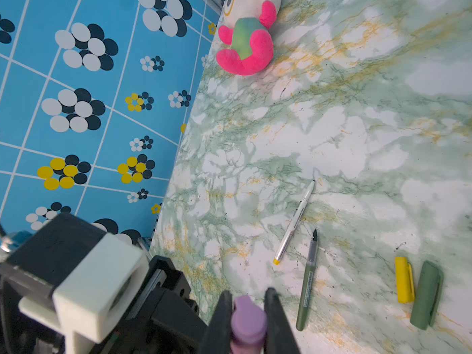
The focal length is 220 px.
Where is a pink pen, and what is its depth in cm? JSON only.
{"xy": [247, 319], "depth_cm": 7.3}
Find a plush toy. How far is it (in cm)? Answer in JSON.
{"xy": [251, 5], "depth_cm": 41.2}
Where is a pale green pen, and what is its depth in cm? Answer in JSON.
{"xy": [310, 267], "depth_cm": 29.6}
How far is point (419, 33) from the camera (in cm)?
27.1
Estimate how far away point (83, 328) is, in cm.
9.4
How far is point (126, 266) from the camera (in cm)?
9.9
